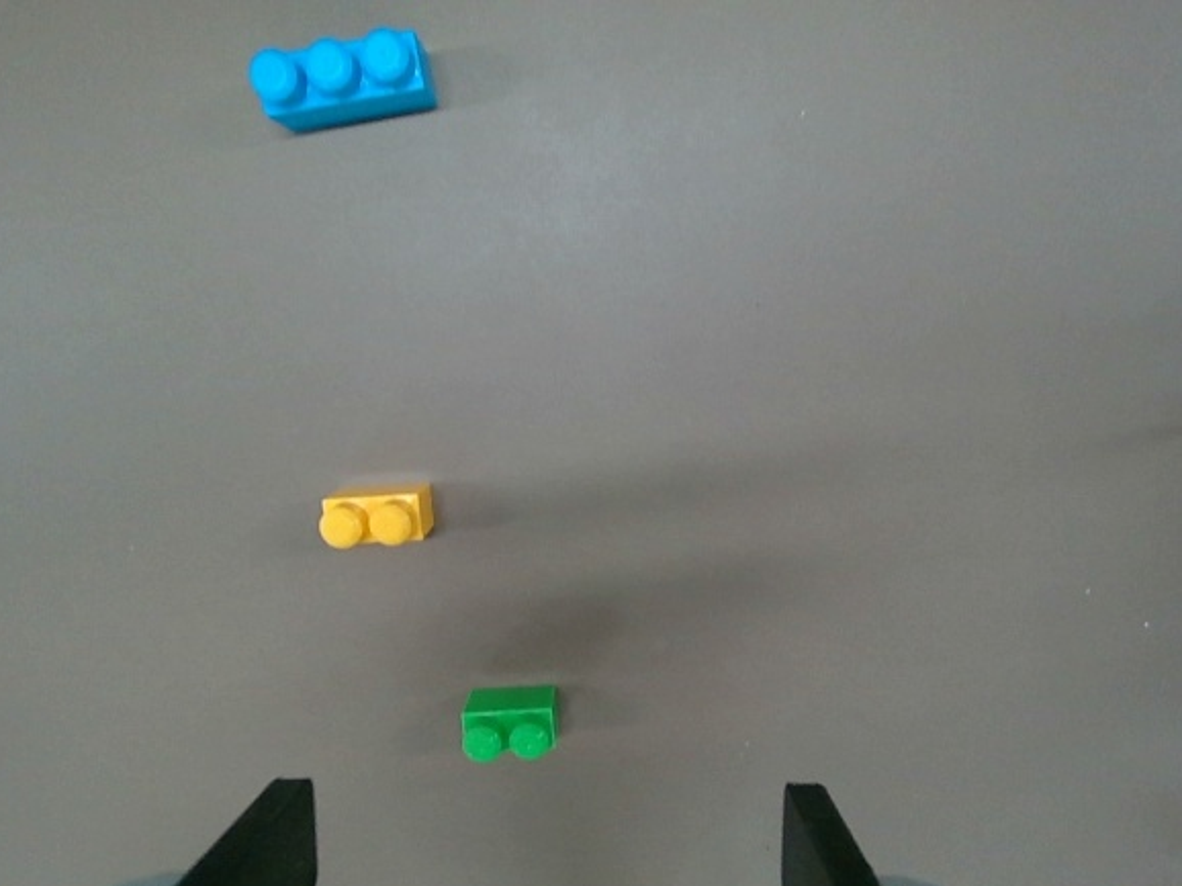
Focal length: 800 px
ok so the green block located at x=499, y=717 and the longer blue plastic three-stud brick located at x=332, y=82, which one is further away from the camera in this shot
The green block.

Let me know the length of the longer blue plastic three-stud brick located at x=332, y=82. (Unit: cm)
9.6 cm.

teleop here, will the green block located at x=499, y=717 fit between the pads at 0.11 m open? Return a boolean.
True

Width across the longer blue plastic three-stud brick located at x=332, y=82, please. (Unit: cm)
4.7 cm.

